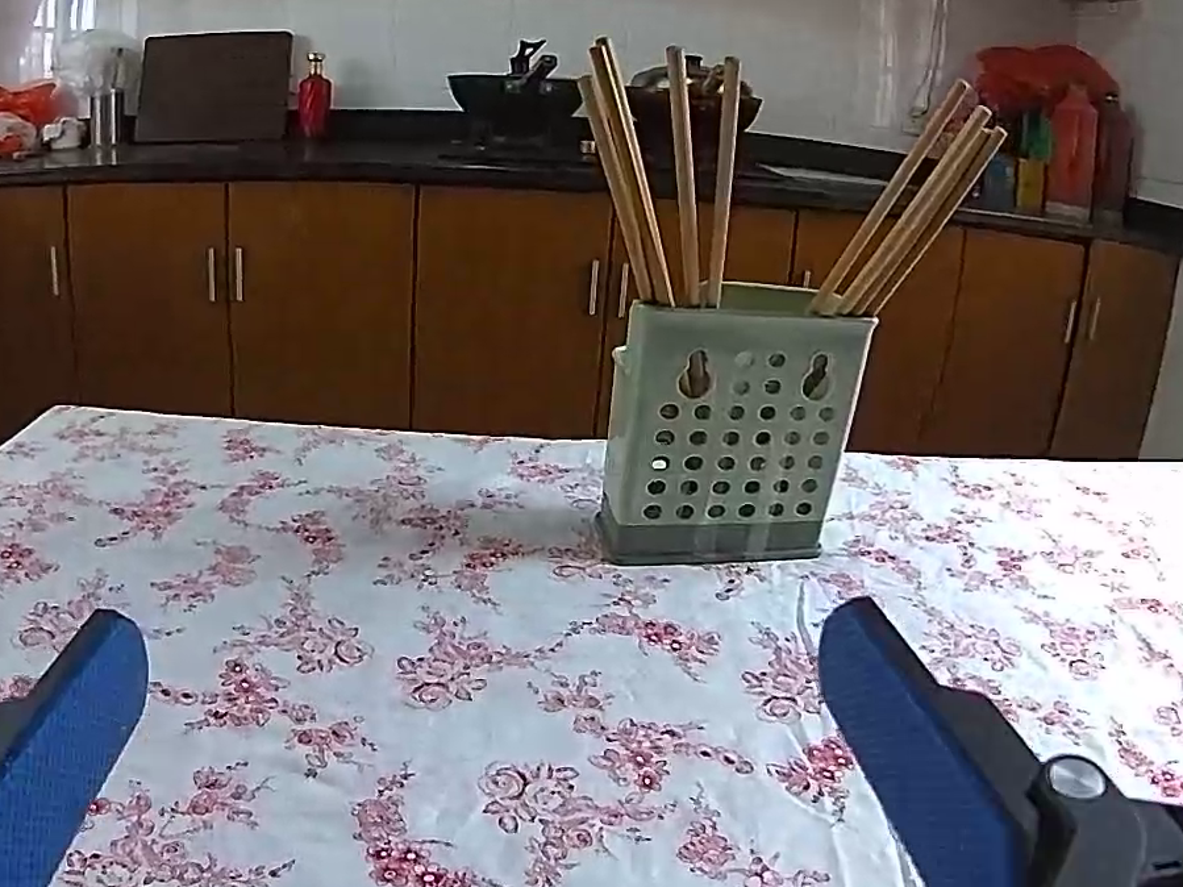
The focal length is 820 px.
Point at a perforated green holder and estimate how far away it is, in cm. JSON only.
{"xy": [732, 405], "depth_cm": 38.8}
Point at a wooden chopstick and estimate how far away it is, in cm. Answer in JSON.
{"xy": [687, 292], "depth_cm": 36.8}
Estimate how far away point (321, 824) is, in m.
0.236
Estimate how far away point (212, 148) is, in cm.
175.5
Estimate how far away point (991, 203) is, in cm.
172.2
